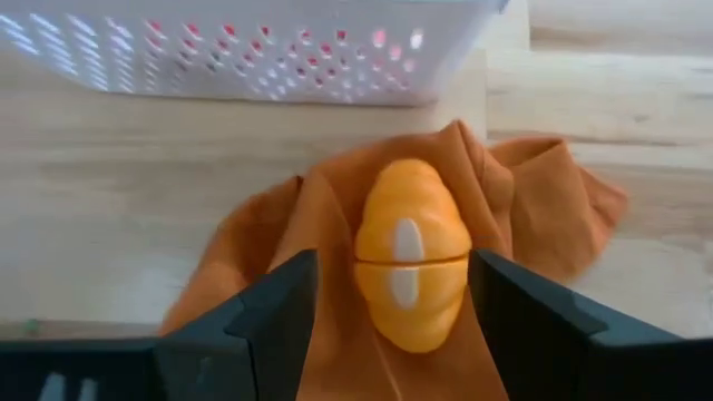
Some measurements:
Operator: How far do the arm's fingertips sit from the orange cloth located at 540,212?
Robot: approx. 7.4 cm
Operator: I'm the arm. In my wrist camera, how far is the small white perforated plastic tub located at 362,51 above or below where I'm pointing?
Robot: up 6.0 cm
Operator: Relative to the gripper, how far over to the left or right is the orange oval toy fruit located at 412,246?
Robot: right 0.5 cm
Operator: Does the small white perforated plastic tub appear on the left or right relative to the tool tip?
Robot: left
